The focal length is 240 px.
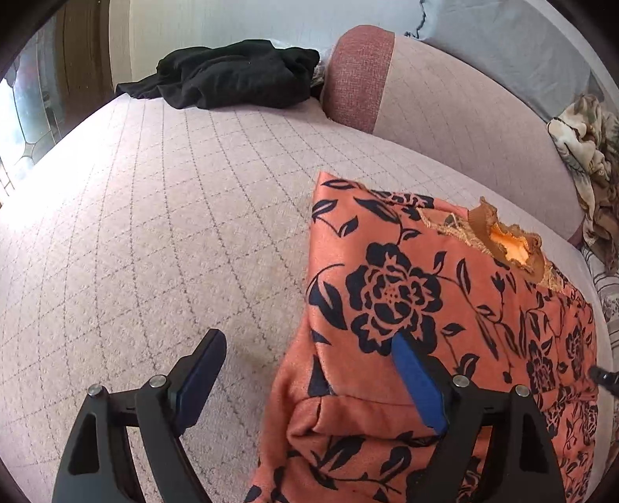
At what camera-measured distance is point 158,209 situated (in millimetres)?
165

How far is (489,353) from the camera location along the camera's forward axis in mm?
122

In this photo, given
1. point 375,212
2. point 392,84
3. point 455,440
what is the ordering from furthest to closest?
point 392,84, point 375,212, point 455,440

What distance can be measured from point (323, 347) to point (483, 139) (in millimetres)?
452

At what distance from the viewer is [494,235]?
0.22 m

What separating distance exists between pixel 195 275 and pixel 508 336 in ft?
0.77

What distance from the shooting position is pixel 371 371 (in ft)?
0.35

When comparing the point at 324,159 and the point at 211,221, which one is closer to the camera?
the point at 211,221

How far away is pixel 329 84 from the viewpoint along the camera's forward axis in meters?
0.36

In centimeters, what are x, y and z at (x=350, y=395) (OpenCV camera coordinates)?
(1.9, 6.8, 9.8)

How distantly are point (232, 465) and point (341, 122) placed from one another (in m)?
0.45

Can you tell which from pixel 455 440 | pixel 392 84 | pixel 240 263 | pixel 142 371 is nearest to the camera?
pixel 455 440

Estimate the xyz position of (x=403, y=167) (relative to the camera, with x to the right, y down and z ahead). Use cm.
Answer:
(12.1, -11.0, 28.4)

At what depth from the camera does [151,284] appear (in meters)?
0.13

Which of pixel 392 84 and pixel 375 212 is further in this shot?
pixel 392 84

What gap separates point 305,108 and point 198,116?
0.17 meters

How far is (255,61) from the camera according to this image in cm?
27.7

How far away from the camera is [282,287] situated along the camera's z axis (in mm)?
145

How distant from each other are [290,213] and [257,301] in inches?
3.12

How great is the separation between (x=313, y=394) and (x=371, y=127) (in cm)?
40.3

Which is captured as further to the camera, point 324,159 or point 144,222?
point 324,159

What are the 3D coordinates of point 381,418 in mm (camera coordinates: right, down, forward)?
(36, 81, 93)

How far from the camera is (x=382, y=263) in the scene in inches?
5.91
